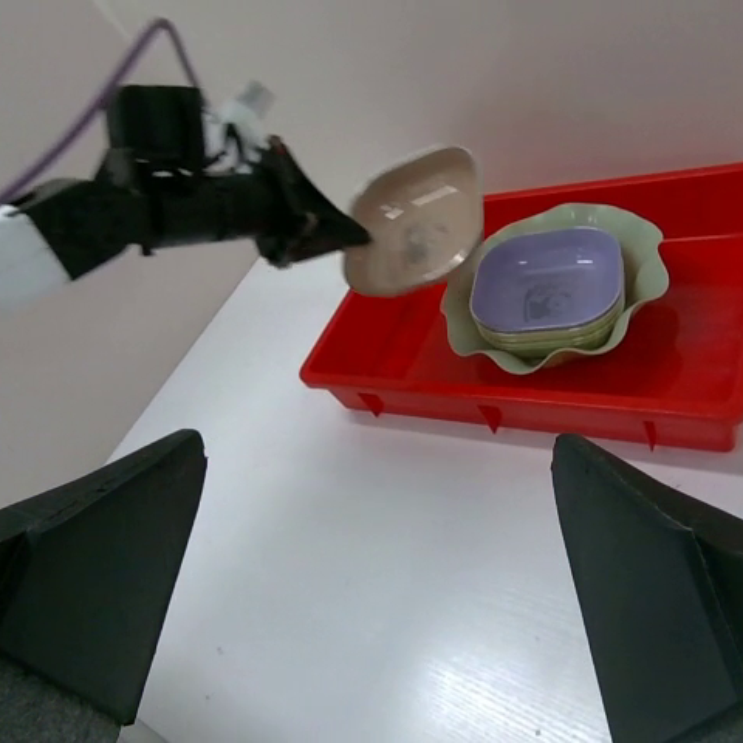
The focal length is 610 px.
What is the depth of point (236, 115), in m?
0.523
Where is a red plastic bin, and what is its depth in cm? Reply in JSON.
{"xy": [675, 387], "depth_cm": 53.1}
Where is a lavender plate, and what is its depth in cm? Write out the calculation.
Pixel: (542, 282)
Edges: (473, 288), (622, 272)
Span in pixels = sqrt((622 - 473)^2 + (288 - 272)^2) = 150 px
Actual span ≈ 14.7 cm
Depth = focal length * actual span / span in pixels = 610 * 14.7 / 150 = 59.8 cm
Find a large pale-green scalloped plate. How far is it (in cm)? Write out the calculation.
Pixel: (638, 236)
Edges: (444, 314), (662, 259)
Span in pixels = sqrt((662 - 444)^2 + (314 - 259)^2) = 225 px
Actual span ≈ 21.2 cm
Depth = focal length * actual span / span in pixels = 610 * 21.2 / 225 = 57.5 cm
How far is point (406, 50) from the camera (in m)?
0.672
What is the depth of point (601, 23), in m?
0.561
